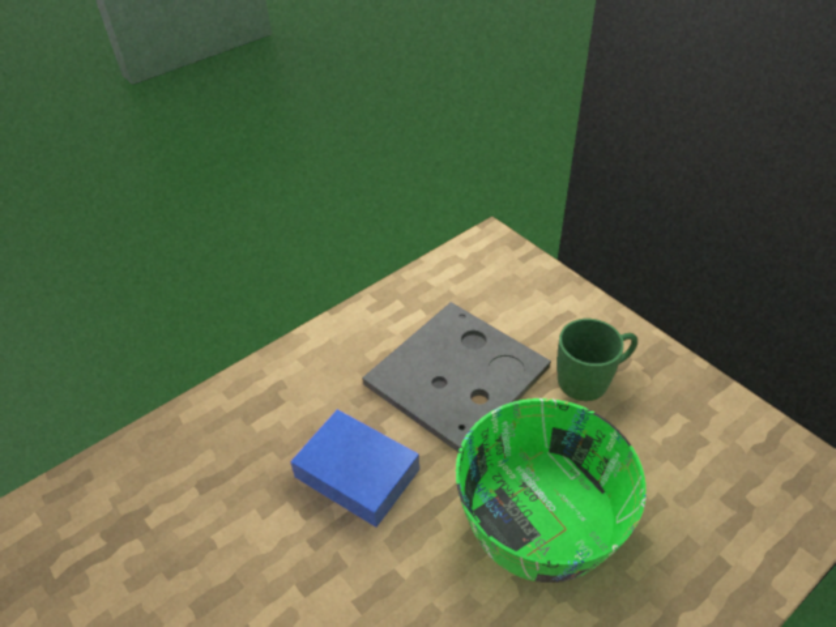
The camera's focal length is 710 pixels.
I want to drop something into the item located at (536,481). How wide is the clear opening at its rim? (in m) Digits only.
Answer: 0.206
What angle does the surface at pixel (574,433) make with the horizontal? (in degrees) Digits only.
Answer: 78
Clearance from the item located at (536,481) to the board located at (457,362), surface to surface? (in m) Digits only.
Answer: 0.030
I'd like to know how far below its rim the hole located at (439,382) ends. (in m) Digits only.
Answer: 0.011
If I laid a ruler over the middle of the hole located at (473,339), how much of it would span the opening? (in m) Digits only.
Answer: 0.038
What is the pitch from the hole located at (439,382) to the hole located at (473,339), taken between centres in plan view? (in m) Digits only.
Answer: 0.095
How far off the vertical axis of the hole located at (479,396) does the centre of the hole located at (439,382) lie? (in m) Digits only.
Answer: 0.061
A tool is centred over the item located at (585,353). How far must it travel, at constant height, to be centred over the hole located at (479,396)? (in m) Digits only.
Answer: 0.152
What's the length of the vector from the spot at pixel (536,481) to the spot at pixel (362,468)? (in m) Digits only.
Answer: 0.219
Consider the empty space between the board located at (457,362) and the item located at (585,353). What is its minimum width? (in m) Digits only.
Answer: 0.012
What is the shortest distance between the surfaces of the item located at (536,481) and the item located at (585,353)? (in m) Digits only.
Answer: 0.070
